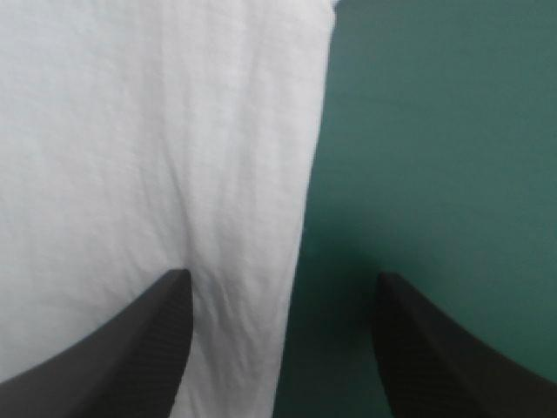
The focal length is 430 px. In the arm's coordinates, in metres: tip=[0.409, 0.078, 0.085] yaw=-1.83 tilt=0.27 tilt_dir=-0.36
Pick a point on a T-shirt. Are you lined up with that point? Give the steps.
T-shirt: at (157, 157)
Going straight down, the gripper lands at: (282, 297)
Offset right in the picture ~ -0.035 m
Offset up in the picture ~ 0.041 m
Picture right, in the arm's axes = (cos(yaw), sin(yaw)) = (cos(-1.83), sin(-1.83)) = (-0.256, -0.967)
Picture up, in the arm's axes = (-sin(yaw), cos(yaw)) = (0.967, -0.256)
Move = offset right * picture right + offset up * picture up = -0.035 * (-0.256, -0.967) + 0.041 * (0.967, -0.256) = (0.049, 0.023) m
Target = tip + move = (0.409, 0.078) + (0.049, 0.023) = (0.458, 0.101) m
Length of the move = sqrt(0.049**2 + 0.023**2) = 0.054 m
Lined up (within 0.02 m)? 0.054 >= 0.02, so no
